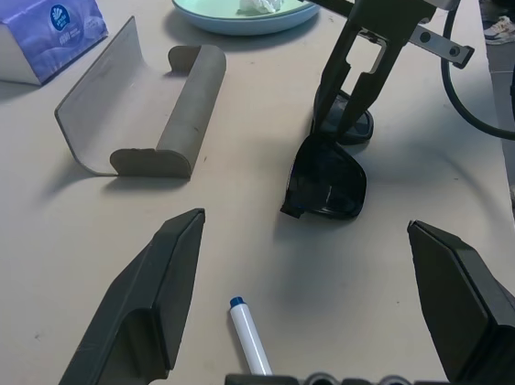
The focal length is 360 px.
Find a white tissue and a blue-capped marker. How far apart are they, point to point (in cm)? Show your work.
White tissue: pixel (257, 3), depth ≈ 42.8 cm
Blue-capped marker: pixel (243, 321), depth ≈ 19.4 cm
Difference across the image ≈ 30.6 cm
Depth difference = 42.8 - 19.4 = 23.4 cm
Total distance = sqrt(difference across the image^2 + depth difference^2) = sqrt(30.6^2 + 23.4^2) = 38.5 cm
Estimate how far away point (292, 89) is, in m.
0.347
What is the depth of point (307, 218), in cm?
24.6
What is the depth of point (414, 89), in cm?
34.3
